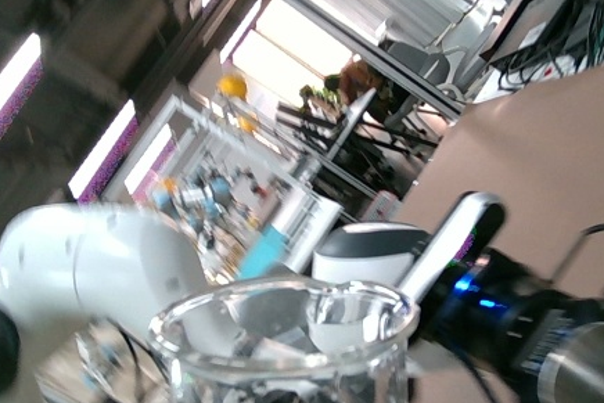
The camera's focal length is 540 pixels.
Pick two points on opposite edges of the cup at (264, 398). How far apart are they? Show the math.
True size ≈ 4.5 cm
Endpoints: (172, 398), (406, 398)
Size in pixels = 406 − 172 = 234 px
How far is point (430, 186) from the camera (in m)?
1.306
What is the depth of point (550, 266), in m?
0.665
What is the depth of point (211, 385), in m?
0.094
